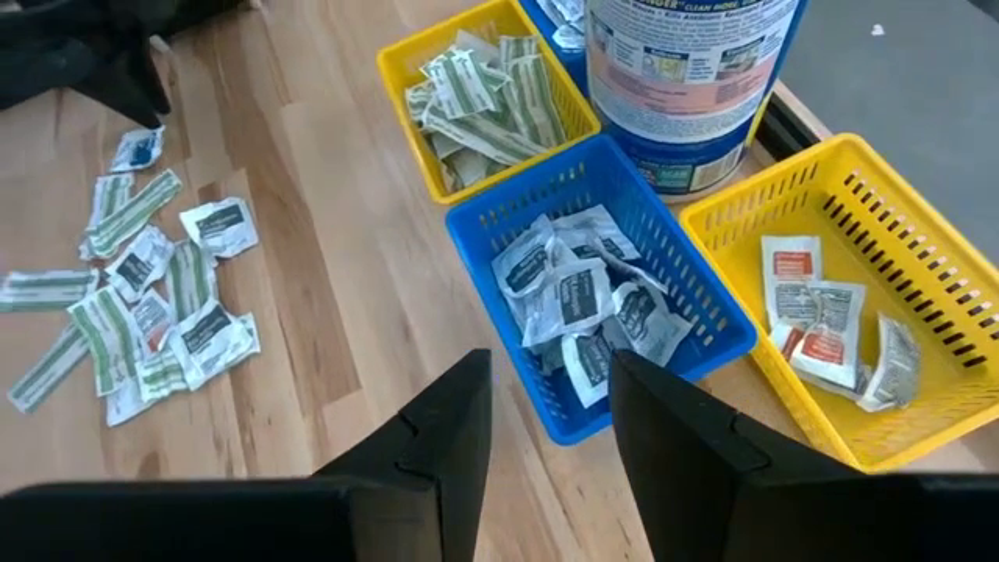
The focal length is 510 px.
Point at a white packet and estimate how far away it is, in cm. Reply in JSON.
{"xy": [141, 264], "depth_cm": 40.1}
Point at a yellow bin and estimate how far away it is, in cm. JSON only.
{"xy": [834, 195], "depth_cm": 30.6}
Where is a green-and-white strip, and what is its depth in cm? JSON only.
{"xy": [36, 291], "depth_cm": 40.9}
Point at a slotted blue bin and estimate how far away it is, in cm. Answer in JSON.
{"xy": [587, 177], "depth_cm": 32.6}
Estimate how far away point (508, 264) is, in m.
0.328
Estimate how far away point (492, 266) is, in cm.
34.0
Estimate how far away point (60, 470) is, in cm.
34.1
